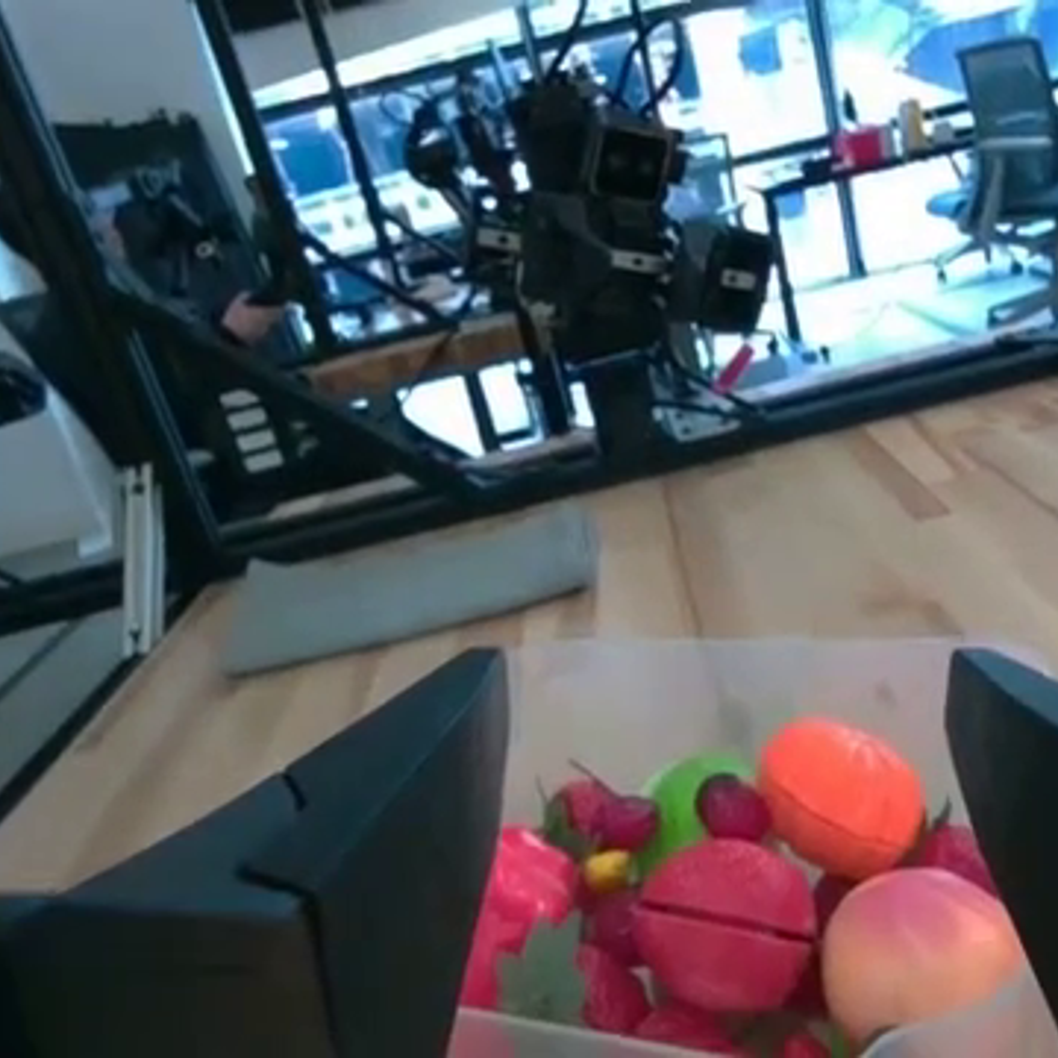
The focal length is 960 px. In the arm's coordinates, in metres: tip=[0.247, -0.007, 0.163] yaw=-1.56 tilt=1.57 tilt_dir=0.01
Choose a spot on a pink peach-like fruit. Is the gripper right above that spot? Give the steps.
Pink peach-like fruit: pixel (915, 956)
Where the gripper would land: below the picture
Gap right in the picture: about 0.023 m
Gap up in the picture: about 0.089 m
Picture right, in the arm's axes = (cos(yaw), sin(yaw)) = (cos(-1.56), sin(-1.56)) = (0.011, -1.000)
Picture up, in the arm's axes = (-sin(yaw), cos(yaw)) = (1.000, 0.011)
Move = gap right * picture right + gap up * picture up = 0.023 * (0.011, -1.000) + 0.089 * (1.000, 0.011) = (0.089, -0.022) m
Target = tip + move = (0.247, -0.007) + (0.089, -0.022) = (0.336, -0.029) m
Distance to move = sqrt(0.089^2 + (-0.022)^2) = 0.092 m
Lined up (within 0.02 m)? 0.092 >= 0.02, so no
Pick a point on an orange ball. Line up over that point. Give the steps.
Orange ball: pixel (839, 792)
Where the gripper would land: below the picture
Gap right in the picture: about 0.015 m
Gap up in the picture: about 0.145 m
Picture right, in the arm's axes = (cos(yaw), sin(yaw)) = (cos(-1.56), sin(-1.56)) = (0.011, -1.000)
Picture up, in the arm's axes = (-sin(yaw), cos(yaw)) = (1.000, 0.011)
Move = gap right * picture right + gap up * picture up = 0.015 * (0.011, -1.000) + 0.145 * (1.000, 0.011) = (0.145, -0.013) m
Target = tip + move = (0.247, -0.007) + (0.145, -0.013) = (0.392, -0.020) m
Distance to move = sqrt(0.145^2 + (-0.013)^2) = 0.146 m
Already lined up (within 0.02 m)? 0.146 >= 0.02, so no
